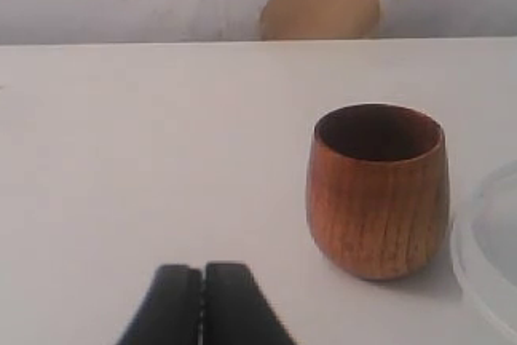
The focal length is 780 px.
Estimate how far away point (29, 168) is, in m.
0.533
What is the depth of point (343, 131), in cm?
42.5
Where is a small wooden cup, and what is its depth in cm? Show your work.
Pixel: (378, 165)
Edge pixels: (378, 104), (378, 278)
Apparent size = 278 - 104 = 174 px
Actual size ≈ 9.1 cm
Distance = focal length · actual size / apparent size = 780 · 9.1 / 174 = 40.8 cm
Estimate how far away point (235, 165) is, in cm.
52.3
